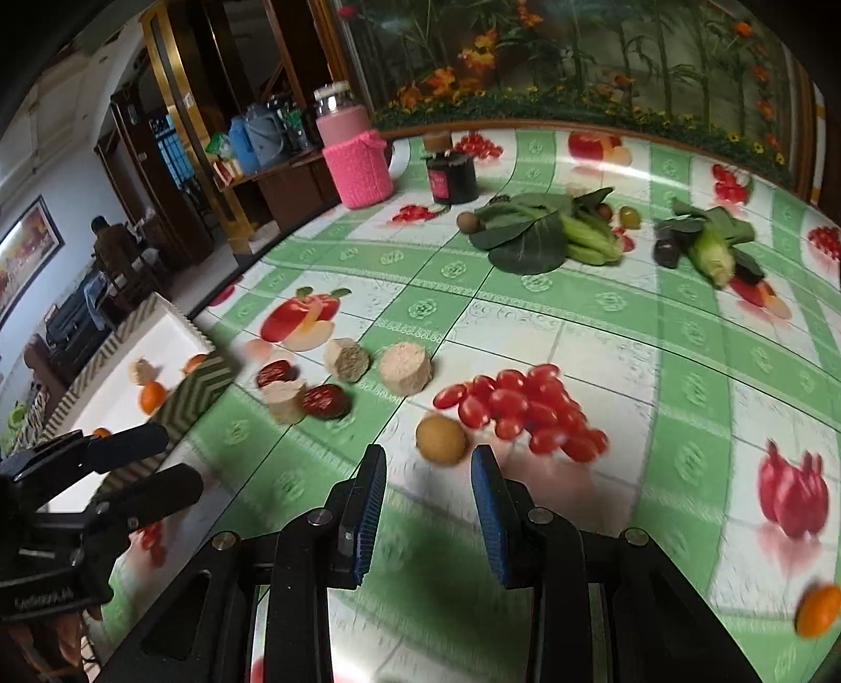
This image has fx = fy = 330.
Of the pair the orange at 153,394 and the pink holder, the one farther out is the pink holder.
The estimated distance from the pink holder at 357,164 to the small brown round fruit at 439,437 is 37.8 cm.
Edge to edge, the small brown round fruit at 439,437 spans 2.4 cm.
